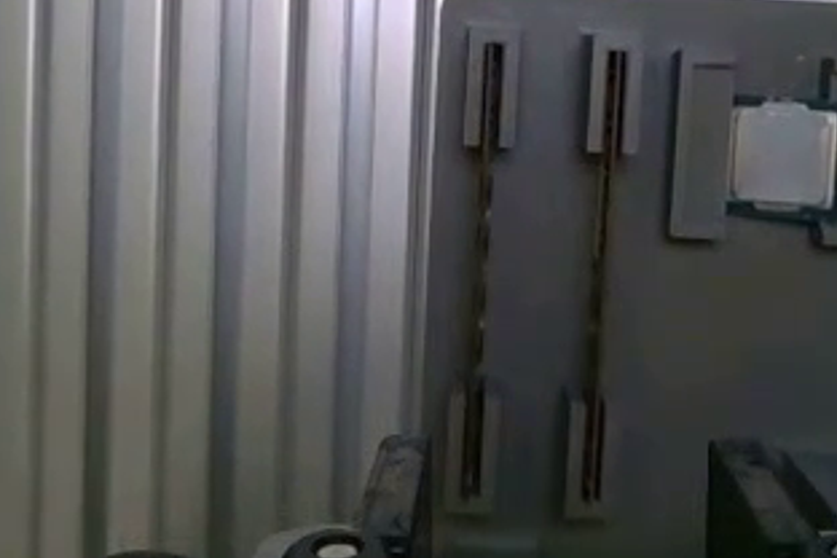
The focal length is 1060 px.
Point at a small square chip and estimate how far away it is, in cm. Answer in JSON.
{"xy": [787, 156], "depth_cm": 32.4}
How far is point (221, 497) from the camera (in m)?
0.339
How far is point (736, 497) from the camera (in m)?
0.129
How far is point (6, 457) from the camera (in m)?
0.336
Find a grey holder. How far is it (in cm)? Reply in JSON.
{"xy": [709, 371], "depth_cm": 33.5}
